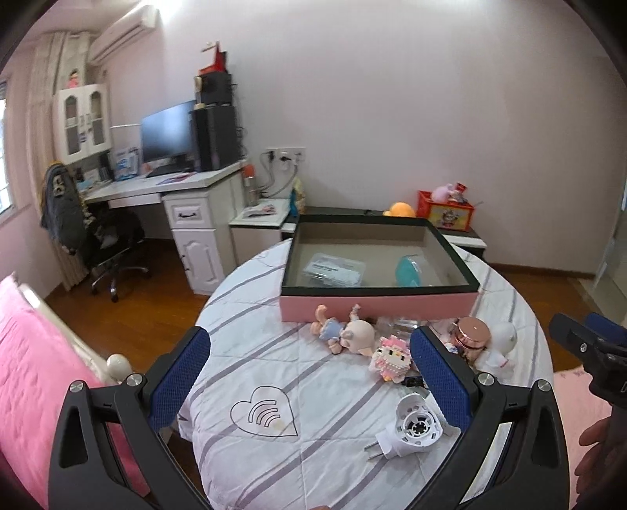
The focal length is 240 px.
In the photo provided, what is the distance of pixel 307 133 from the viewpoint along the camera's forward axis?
4.394 ft

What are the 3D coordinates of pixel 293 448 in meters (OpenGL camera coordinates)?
(-0.013, -0.176, -0.172)

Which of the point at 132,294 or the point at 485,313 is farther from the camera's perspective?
the point at 132,294

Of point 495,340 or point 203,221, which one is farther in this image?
point 203,221

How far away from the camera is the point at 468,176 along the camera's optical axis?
127.1 cm

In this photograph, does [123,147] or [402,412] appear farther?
[123,147]

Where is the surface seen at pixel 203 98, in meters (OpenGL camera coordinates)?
(-0.578, 0.883, -1.028)

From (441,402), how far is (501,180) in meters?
1.83

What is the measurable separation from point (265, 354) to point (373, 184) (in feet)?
4.54

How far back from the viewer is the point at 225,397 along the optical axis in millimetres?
217

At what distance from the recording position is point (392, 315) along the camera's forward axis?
0.30m

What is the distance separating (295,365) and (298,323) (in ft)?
0.23

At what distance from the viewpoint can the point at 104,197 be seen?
3.811 feet

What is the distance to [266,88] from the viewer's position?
121.2 centimetres

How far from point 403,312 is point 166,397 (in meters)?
0.30

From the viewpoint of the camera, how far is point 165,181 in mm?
1136

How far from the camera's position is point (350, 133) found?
4.264ft

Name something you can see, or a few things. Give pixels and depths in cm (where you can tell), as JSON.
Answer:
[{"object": "clear packet", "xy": [333, 270]}, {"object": "office chair", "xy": [106, 243], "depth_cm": 123.8}, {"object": "pink box", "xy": [376, 308], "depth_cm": 30.1}, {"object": "doll", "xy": [345, 334], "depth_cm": 25.9}, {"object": "white striped quilt", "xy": [274, 373], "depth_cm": 24.8}, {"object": "pink blanket", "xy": [35, 353]}]
